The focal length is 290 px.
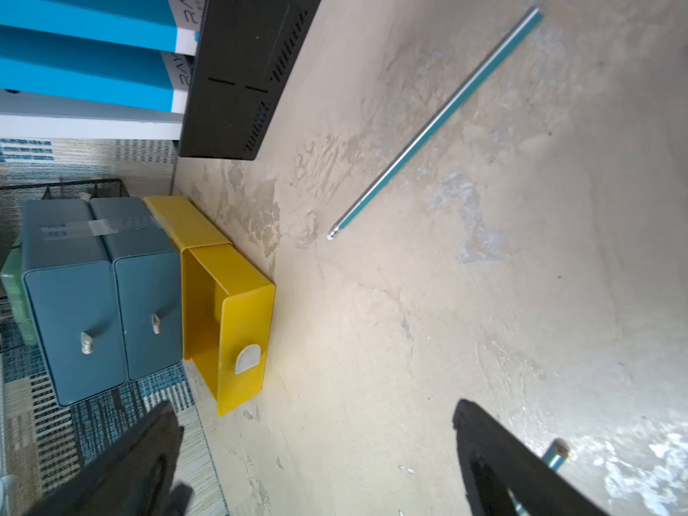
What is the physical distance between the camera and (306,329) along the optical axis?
328 mm

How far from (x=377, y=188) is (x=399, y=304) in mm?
87

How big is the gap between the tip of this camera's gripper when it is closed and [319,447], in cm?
29.8

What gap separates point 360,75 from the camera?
0.747 ft

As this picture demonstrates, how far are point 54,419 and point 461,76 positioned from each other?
962 millimetres

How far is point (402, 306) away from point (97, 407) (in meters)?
0.836

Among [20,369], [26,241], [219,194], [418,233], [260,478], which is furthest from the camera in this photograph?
[20,369]

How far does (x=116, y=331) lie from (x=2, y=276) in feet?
0.849

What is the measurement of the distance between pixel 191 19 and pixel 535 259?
291 mm

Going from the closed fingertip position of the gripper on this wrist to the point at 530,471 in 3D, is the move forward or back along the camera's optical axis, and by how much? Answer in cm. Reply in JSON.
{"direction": "back", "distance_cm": 2.3}

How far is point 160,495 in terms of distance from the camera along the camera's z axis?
81 mm

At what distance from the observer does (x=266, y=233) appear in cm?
35.6

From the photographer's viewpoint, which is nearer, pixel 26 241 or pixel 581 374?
pixel 581 374

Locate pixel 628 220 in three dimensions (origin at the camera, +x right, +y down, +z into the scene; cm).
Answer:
(12.7, -1.6, 14.4)

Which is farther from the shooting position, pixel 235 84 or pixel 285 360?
pixel 285 360

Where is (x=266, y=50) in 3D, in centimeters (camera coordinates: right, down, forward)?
(-6.9, -17.1, 24.9)

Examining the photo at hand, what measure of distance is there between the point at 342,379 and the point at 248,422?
29.1 centimetres

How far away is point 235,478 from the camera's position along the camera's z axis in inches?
22.79

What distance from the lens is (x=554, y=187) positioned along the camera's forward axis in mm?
160

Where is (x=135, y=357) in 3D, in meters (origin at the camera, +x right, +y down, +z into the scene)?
(-0.290, 0.129, 0.376)

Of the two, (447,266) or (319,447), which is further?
(319,447)

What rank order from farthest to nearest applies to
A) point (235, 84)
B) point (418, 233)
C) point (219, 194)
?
point (219, 194) > point (235, 84) > point (418, 233)

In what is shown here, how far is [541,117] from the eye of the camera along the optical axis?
159 mm

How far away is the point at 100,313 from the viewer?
320mm

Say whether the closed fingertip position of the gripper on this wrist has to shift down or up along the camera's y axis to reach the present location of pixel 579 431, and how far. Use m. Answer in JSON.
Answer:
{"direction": "down", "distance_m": 0.037}

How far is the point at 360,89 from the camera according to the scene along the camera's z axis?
0.753 ft

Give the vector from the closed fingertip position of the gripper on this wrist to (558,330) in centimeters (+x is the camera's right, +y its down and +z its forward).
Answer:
(12.3, -1.3, 7.3)
